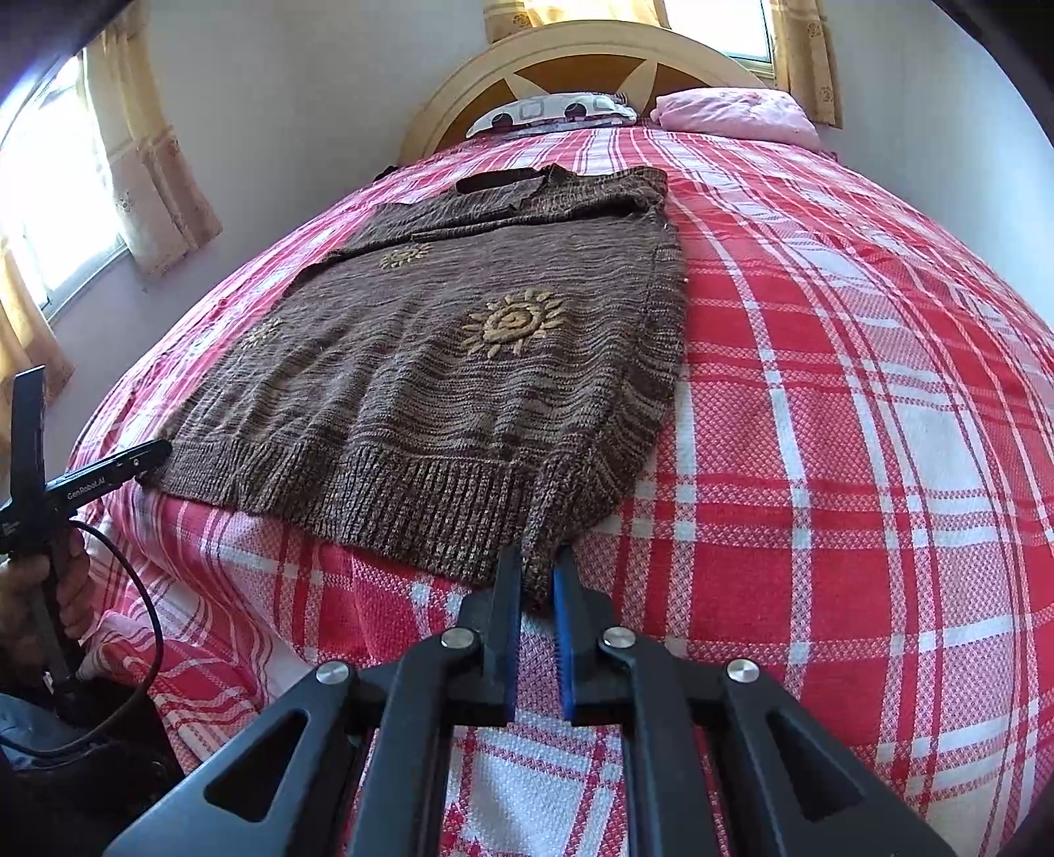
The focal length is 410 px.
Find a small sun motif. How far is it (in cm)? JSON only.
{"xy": [510, 322], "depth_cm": 19.9}
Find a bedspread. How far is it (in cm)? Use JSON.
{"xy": [840, 510], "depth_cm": 10.9}
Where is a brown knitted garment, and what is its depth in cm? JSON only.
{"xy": [459, 388], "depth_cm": 17.9}
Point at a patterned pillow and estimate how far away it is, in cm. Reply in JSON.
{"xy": [561, 108], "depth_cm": 106.2}
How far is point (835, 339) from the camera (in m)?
0.148
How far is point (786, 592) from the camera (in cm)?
10.1
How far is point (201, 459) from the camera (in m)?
0.198
